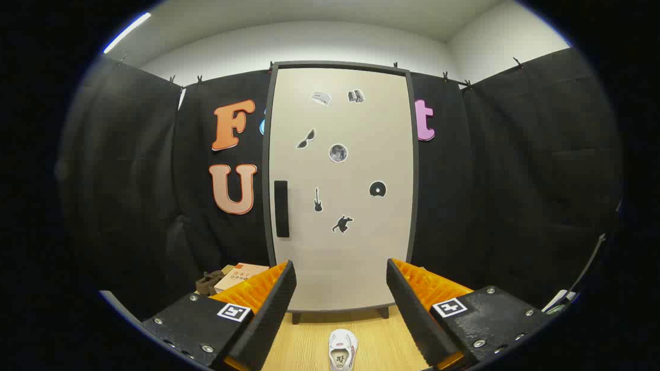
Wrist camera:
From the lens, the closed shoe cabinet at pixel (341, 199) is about 432 millimetres away.
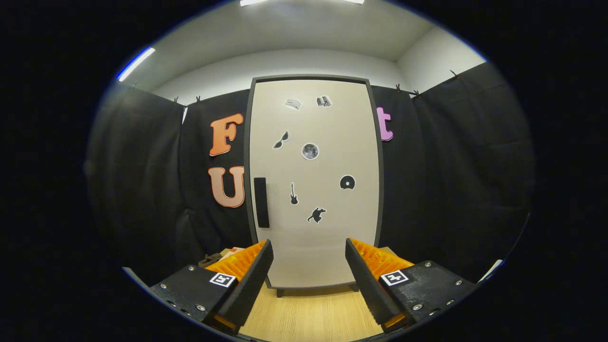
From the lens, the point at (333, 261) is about 388 millimetres away.
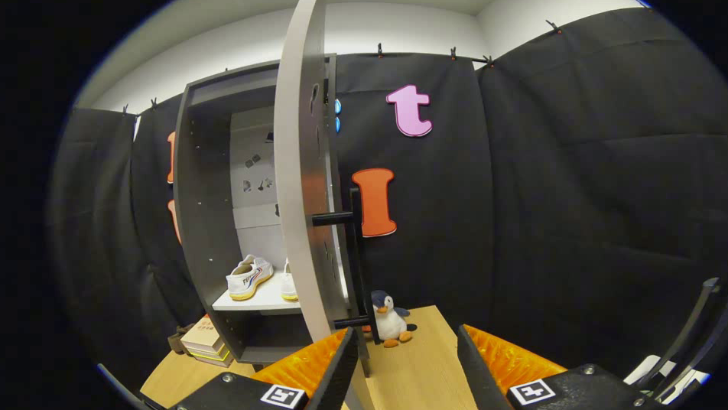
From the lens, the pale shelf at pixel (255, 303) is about 481 millimetres away.
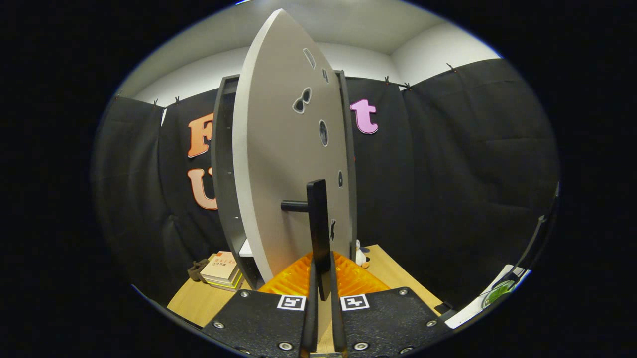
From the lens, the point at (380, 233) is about 985 millimetres away.
